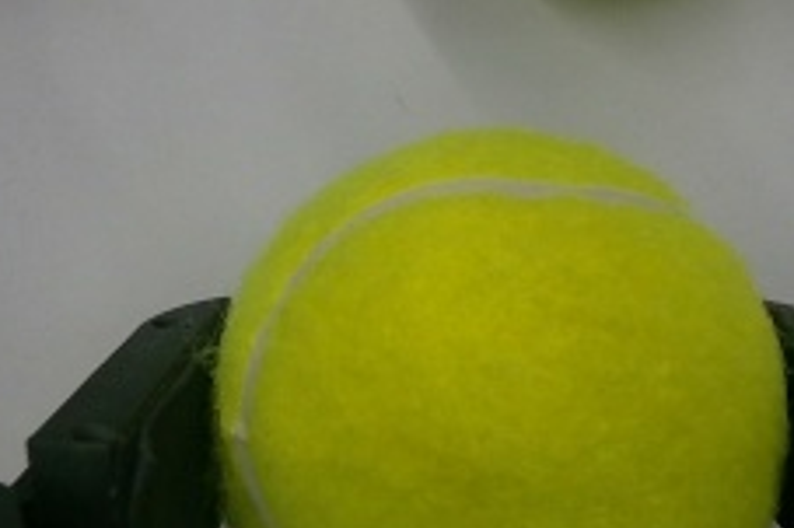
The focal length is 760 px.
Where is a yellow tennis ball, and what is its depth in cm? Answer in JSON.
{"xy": [501, 368], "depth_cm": 6.9}
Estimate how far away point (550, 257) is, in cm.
7.3
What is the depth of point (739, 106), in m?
0.152
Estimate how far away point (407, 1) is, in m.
0.161
